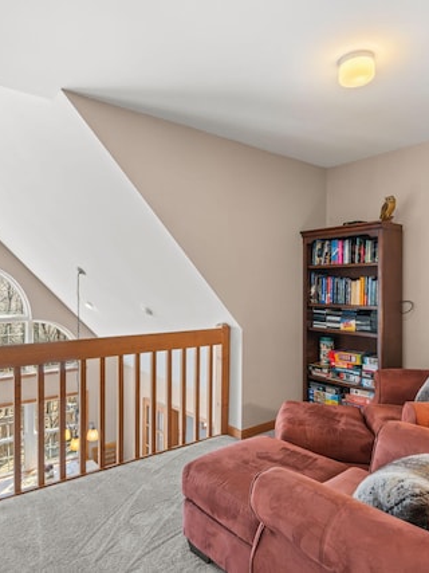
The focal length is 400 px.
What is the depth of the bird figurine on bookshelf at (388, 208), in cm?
314.3
